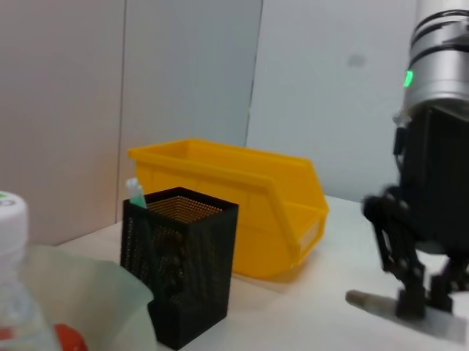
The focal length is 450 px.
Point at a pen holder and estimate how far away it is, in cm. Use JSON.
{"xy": [178, 240], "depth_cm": 34.4}
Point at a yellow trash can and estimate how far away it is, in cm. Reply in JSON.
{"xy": [275, 190], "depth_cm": 45.6}
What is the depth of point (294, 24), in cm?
89.4
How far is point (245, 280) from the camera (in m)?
0.50
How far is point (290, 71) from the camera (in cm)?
91.4
